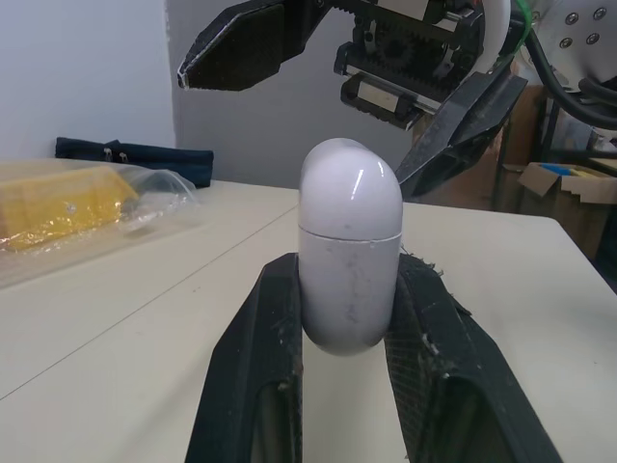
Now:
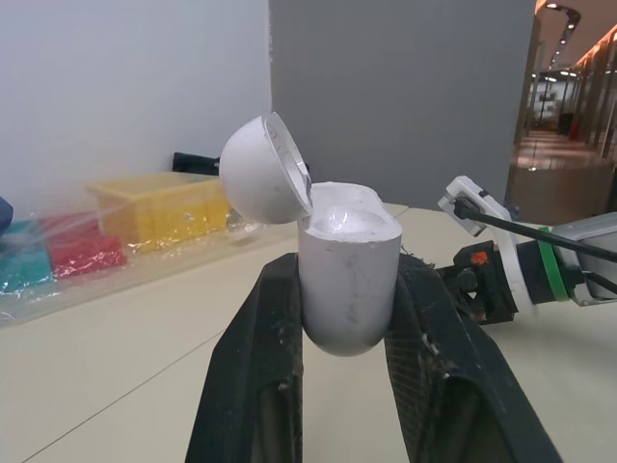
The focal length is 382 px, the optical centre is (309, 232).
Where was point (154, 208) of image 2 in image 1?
[25, 198]
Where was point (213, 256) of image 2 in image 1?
[101, 249]
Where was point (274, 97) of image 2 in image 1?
[174, 81]
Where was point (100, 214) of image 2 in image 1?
out of view
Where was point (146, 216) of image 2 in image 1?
[13, 207]
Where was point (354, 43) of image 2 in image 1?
hidden
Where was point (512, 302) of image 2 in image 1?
hidden
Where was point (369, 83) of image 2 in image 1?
hidden
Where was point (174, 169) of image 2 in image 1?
[56, 155]
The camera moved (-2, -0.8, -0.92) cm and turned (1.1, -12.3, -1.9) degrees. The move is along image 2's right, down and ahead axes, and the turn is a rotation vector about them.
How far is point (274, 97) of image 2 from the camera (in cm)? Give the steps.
In image 1: (174, 81)
Lens distortion: small
With the camera's turn undone = (174, 81) rotated by (-1.1, 12.3, 1.9) degrees = (266, 94)
Parallax in x = 266 − 274 = -8 px, too small to triangulate
Estimated depth ≈ 89.7 cm
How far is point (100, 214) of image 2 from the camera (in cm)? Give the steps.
In image 1: out of view, so can't triangulate
Estimated depth ≈ 45.1 cm
